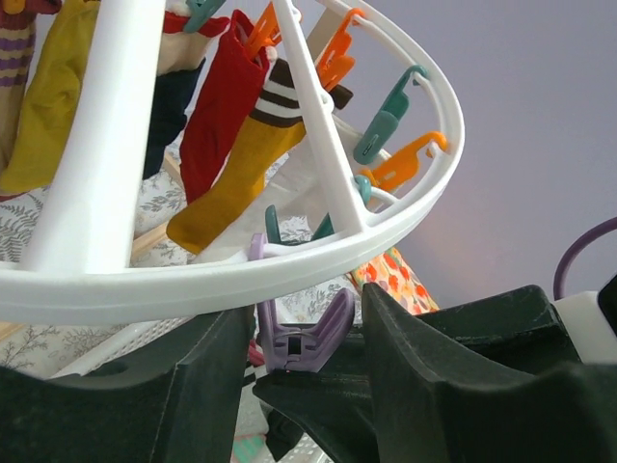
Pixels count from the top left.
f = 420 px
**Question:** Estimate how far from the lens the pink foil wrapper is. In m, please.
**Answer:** The camera can't see the pink foil wrapper from here.

